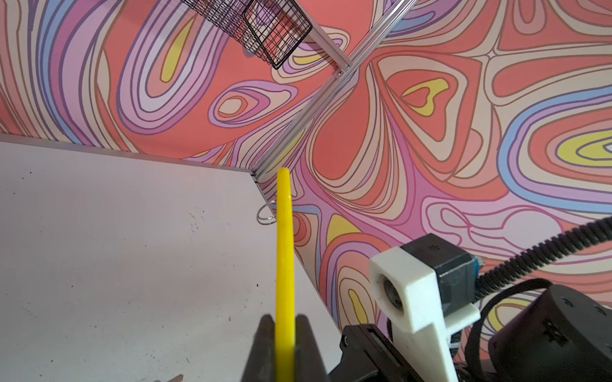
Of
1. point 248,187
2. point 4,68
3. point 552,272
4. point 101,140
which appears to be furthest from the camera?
point 248,187

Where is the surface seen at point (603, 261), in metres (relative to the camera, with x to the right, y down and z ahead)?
(0.553, 0.121, 0.592)

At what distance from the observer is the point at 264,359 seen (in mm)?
75

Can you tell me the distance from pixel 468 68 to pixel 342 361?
29.04 inches

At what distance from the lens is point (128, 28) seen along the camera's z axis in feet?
1.490

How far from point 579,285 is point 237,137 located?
83.1 cm

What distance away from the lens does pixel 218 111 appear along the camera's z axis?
71.7 centimetres

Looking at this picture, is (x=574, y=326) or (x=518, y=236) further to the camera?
(x=518, y=236)

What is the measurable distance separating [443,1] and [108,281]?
3.093 ft

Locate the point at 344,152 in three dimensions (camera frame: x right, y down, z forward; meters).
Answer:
(0.112, -0.111, 0.863)

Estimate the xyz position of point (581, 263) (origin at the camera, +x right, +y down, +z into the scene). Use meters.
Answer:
(0.529, 0.128, 0.607)

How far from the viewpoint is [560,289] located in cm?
20.0

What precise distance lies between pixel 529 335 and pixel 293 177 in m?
0.794

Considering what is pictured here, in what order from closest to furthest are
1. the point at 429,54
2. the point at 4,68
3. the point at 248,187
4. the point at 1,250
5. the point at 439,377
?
the point at 439,377 → the point at 1,250 → the point at 4,68 → the point at 429,54 → the point at 248,187

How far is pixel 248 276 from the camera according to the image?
2.150 ft

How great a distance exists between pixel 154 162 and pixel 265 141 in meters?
0.375

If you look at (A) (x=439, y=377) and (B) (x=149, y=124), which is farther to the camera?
(B) (x=149, y=124)

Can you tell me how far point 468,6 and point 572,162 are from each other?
40.6 centimetres

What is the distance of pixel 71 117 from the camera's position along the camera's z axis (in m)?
0.502

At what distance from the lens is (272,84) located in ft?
2.488

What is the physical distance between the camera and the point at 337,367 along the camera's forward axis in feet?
0.620

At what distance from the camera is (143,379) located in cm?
38.7

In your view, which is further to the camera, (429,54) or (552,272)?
(429,54)
